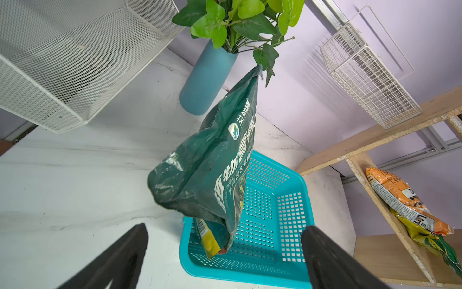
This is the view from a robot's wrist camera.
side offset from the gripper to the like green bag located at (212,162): Left: 0.013 metres.
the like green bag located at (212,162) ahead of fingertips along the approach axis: 0.053 metres.
